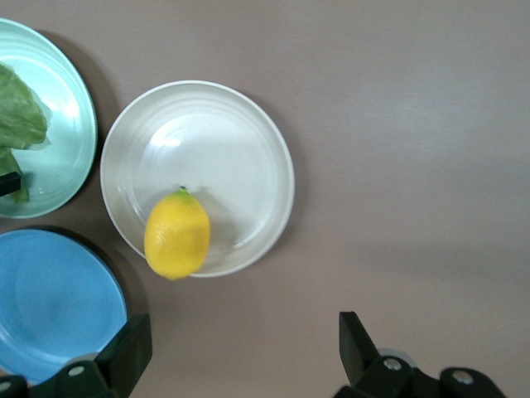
Dragging the lemon to the right in the image: toward the centre or away from the centre?
toward the centre
If you covered the left half of this photo with your hand, would most of the lemon still be visible?
no
